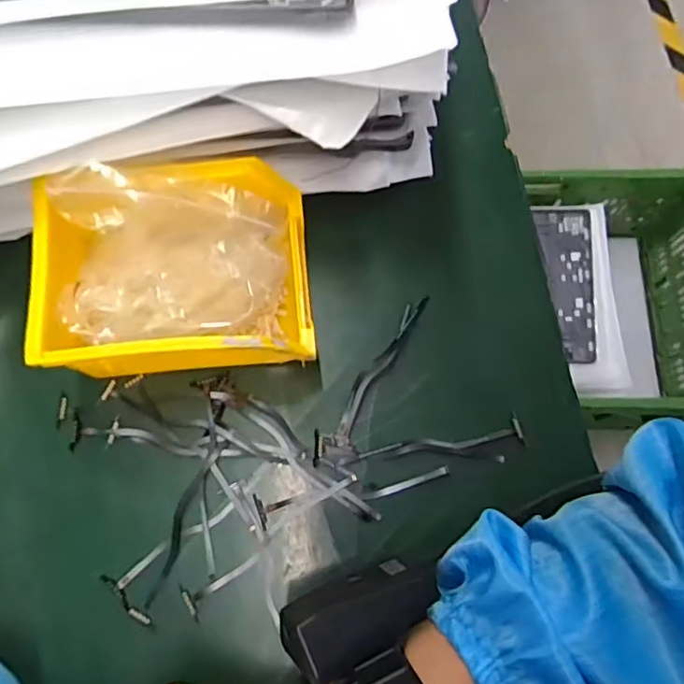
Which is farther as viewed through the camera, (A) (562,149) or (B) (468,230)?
(A) (562,149)

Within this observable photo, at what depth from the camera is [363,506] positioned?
33.5 centimetres

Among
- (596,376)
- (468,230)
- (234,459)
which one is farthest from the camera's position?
(596,376)

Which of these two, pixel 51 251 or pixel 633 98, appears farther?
pixel 633 98

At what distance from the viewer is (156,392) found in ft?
1.145

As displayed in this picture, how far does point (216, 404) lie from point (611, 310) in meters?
0.731

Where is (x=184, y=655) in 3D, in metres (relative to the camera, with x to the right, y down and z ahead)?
(-0.083, 0.166, 0.309)

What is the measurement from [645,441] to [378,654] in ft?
0.553

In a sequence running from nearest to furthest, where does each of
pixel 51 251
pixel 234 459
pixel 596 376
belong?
1. pixel 51 251
2. pixel 234 459
3. pixel 596 376

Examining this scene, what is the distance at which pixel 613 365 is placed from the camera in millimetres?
873

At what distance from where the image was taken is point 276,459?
34.1 cm

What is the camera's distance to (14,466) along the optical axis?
335 millimetres

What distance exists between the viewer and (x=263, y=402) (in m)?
0.351

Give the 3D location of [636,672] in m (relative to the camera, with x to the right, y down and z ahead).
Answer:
(0.133, 0.149, 0.264)

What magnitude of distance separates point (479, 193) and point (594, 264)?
1.948ft

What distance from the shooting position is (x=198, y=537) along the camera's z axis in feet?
1.074

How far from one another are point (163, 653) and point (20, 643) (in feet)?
0.253

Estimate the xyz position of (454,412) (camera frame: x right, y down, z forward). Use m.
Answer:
(0.068, 0.043, 0.354)

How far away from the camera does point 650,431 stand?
0.980ft

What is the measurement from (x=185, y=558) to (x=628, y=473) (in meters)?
0.239

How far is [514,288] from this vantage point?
372 mm

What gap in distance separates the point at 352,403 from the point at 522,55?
123.9 cm

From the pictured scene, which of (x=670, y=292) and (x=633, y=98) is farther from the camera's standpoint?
(x=633, y=98)
